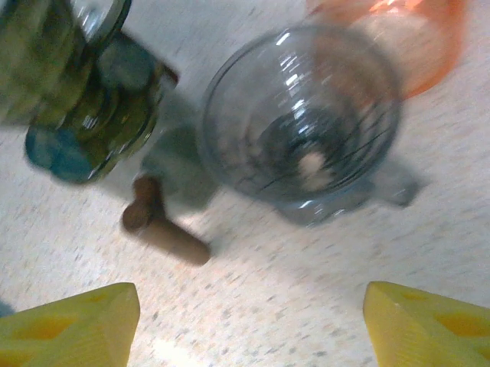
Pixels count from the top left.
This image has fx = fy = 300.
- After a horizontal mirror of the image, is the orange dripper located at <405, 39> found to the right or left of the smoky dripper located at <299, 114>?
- left
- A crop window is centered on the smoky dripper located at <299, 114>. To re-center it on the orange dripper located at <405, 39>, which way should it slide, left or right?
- right
